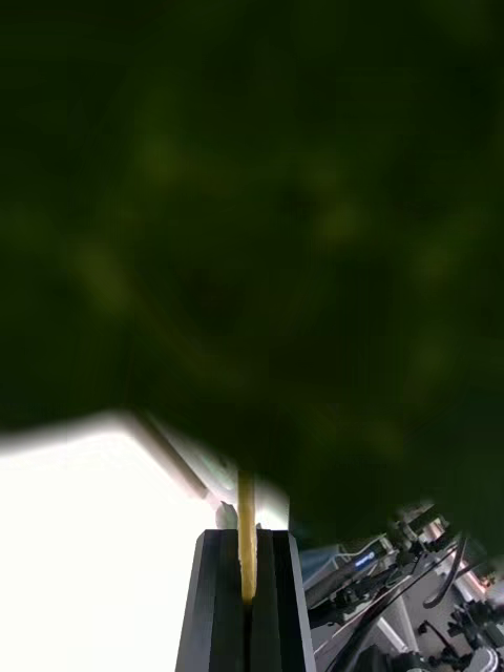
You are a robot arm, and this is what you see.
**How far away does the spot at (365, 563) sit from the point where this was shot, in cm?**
107.3 cm

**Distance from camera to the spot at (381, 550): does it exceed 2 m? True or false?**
False

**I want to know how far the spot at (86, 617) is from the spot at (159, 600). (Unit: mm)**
85 mm

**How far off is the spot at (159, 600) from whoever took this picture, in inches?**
14.9 in

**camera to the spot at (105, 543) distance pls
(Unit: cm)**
37.4 cm

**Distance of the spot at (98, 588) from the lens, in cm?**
33.6 cm

